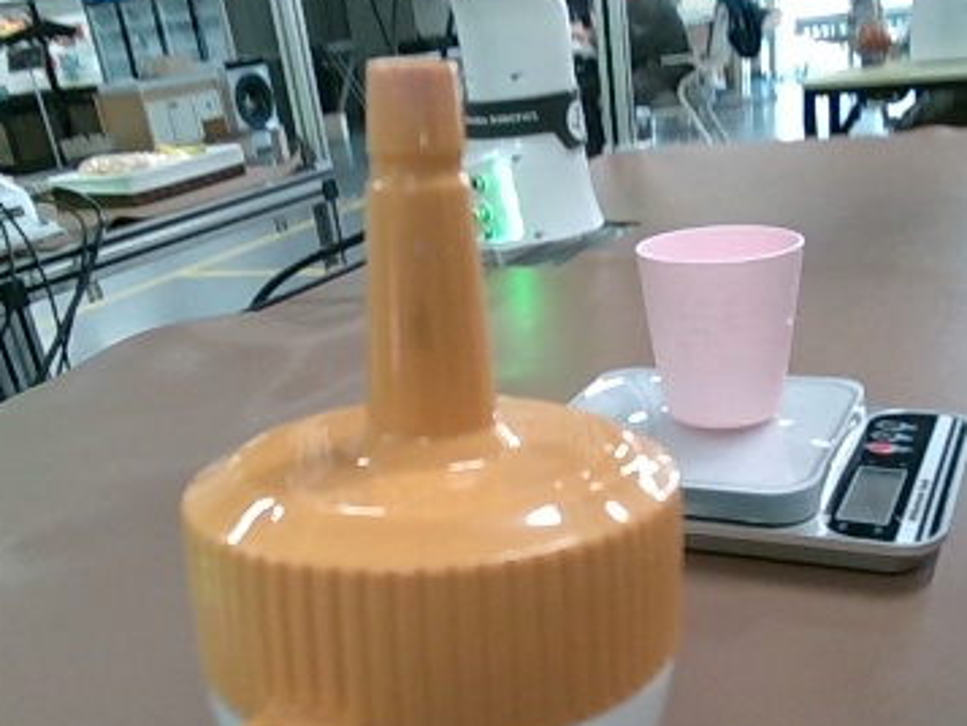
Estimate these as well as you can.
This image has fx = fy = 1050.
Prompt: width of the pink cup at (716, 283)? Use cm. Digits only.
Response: 6

